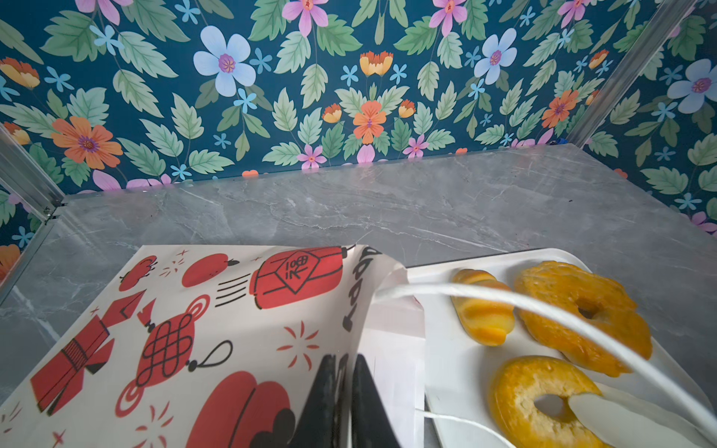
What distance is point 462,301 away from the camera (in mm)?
309

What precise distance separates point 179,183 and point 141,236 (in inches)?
5.32

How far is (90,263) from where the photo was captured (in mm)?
349

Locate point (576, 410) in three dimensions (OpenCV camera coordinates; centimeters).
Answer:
(20.4, 15.0, 21.9)

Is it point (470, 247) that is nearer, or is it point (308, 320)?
point (308, 320)

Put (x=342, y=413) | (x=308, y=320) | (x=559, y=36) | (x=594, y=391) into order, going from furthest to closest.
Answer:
1. (x=559, y=36)
2. (x=594, y=391)
3. (x=308, y=320)
4. (x=342, y=413)

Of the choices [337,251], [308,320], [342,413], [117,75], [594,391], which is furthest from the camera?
[117,75]

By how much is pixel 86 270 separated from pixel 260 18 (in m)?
0.41

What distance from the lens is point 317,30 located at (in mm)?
389

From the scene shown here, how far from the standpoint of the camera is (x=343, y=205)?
0.45 meters

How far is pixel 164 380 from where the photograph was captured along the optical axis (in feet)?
0.42

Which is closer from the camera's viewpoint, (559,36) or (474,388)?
(474,388)

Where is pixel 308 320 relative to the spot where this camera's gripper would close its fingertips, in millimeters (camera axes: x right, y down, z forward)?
(-17, -7, 32)

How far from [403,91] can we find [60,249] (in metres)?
0.61

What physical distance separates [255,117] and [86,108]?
0.796ft

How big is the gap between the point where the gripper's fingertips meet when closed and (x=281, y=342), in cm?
4.0

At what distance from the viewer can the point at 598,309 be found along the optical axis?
0.31 metres

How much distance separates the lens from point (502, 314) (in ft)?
0.94

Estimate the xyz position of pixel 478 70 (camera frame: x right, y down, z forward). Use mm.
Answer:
(267, -291, 496)

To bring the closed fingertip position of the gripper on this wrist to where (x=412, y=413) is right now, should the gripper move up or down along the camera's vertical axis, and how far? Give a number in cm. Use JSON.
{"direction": "down", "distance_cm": 1.8}

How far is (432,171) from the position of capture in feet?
1.75

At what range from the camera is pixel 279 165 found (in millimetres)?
522

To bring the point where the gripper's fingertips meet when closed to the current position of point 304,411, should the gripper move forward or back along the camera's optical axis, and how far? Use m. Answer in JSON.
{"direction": "back", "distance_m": 0.025}

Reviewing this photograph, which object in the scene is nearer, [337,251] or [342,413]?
[342,413]

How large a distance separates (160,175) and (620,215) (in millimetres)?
875

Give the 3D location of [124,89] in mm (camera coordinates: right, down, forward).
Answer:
(-332, -195, 377)

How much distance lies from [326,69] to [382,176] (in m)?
0.21
